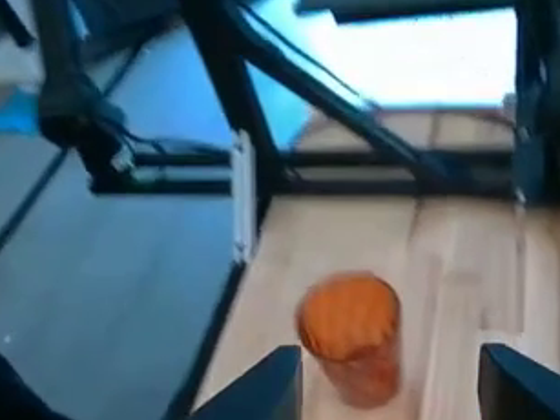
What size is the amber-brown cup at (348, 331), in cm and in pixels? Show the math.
Real span ≈ 11.9 cm
Edges: (348, 272), (348, 402)
Span in the image = 402 - 272 = 130 px
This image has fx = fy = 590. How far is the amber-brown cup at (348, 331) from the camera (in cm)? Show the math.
Distance = focal length · real span / span in the image = 590 · 11.9 / 130 = 54.0 cm
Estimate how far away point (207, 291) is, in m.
1.874
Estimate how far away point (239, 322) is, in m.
0.665
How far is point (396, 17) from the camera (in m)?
0.946
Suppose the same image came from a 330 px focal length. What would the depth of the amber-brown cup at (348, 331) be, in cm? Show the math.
Distance = focal length · real span / span in the image = 330 · 11.9 / 130 = 30.2 cm
